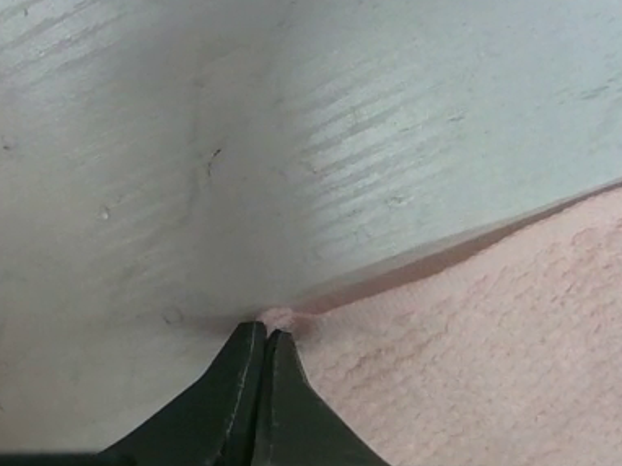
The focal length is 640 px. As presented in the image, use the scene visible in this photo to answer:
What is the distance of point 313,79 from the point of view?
0.124 metres

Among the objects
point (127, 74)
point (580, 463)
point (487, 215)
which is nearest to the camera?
point (127, 74)

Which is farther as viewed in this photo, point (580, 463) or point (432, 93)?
point (580, 463)

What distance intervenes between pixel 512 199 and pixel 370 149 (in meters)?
0.034

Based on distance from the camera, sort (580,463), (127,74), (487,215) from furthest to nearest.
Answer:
(580,463) > (487,215) > (127,74)

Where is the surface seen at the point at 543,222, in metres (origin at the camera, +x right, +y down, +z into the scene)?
(0.051, -0.002, 0.144)

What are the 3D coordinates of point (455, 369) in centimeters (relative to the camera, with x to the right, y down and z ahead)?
(3.7, 3.5, 16.2)

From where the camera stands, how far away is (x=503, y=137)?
0.439 ft

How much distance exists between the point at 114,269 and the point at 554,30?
0.101 metres

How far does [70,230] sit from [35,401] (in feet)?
0.162

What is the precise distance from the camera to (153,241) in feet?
0.445

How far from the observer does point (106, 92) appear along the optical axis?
12.0cm

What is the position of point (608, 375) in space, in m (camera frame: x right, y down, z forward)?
(0.079, 0.038, 0.170)

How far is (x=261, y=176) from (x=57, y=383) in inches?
2.84

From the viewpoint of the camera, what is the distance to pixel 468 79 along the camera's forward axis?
0.127 m

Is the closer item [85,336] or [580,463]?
[85,336]

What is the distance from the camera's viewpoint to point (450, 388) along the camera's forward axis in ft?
0.542

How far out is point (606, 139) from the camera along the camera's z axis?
0.448 feet

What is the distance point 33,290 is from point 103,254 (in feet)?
0.061

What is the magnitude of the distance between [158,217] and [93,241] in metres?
0.015

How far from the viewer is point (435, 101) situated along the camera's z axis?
0.129 metres

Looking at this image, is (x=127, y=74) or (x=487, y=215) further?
(x=487, y=215)

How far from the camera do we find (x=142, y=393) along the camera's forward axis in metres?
0.155
